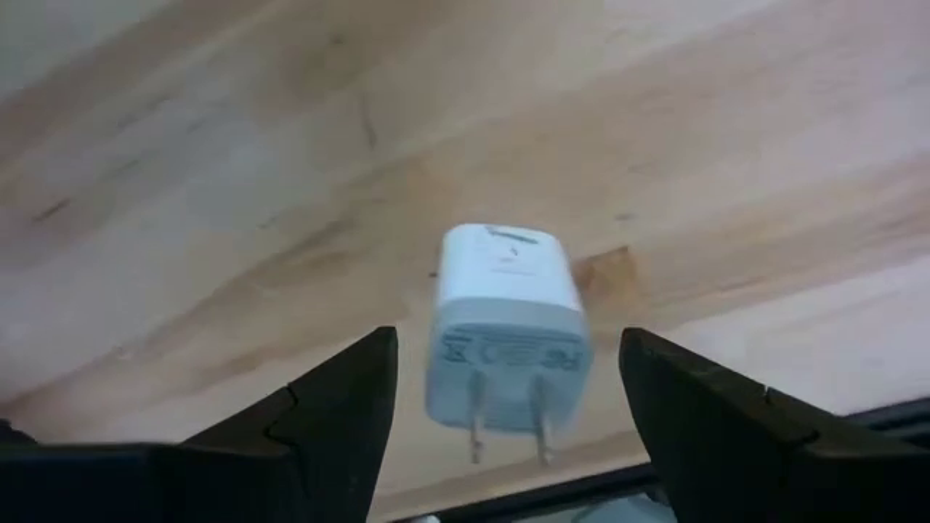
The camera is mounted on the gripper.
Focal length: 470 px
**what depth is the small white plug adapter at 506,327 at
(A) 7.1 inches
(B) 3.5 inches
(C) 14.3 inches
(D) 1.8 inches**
B

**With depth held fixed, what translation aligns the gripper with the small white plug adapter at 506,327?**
0.1 inches left, 0.5 inches up

